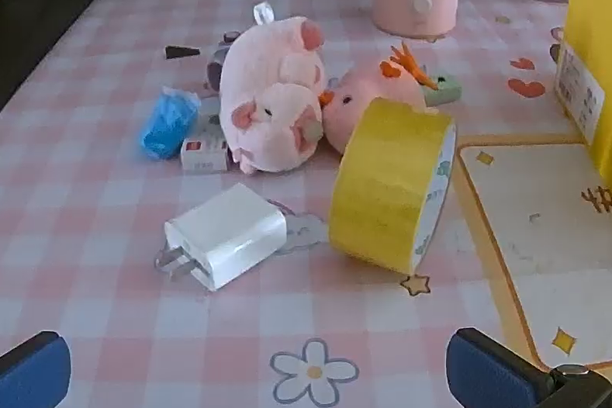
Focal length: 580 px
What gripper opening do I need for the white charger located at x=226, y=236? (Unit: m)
That'd be about 0.04m.
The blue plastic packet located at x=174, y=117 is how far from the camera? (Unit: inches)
It's about 15in away.
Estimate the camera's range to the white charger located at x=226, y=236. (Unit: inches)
12in.
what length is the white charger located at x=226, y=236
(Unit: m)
Estimated 0.07m.
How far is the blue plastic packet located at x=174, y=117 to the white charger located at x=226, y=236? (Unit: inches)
They're about 5in apart.
